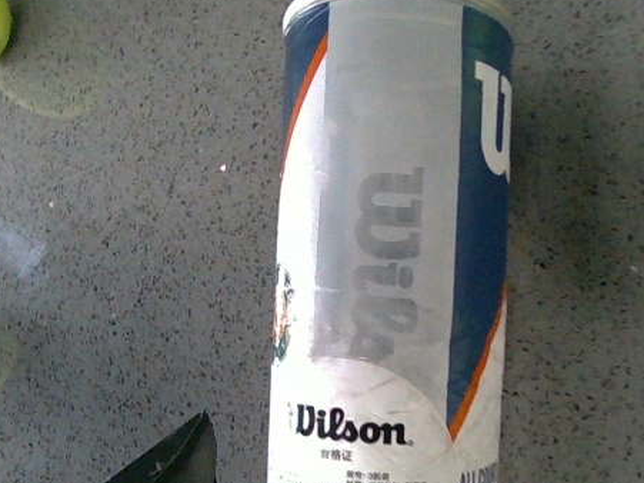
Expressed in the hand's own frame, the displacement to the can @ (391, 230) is 0.9 cm to the left, 1.5 cm up and 5.6 cm forward.
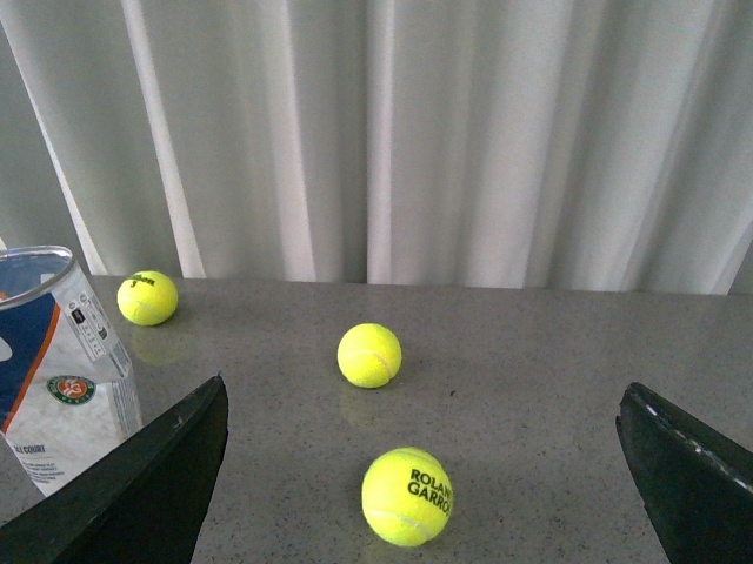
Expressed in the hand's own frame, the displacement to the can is 18.9 cm to the left, 12.4 cm down and 12.6 cm forward.
